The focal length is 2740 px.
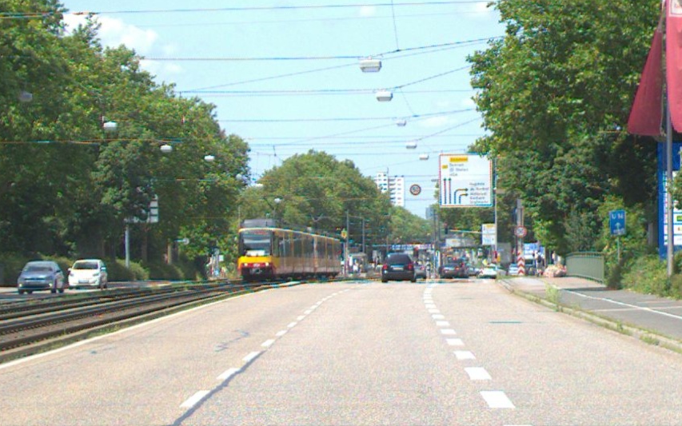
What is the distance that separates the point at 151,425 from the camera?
73.2 feet

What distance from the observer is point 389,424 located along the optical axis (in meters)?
22.5

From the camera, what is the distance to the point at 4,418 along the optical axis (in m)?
23.5

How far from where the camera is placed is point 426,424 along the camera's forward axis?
2244 cm
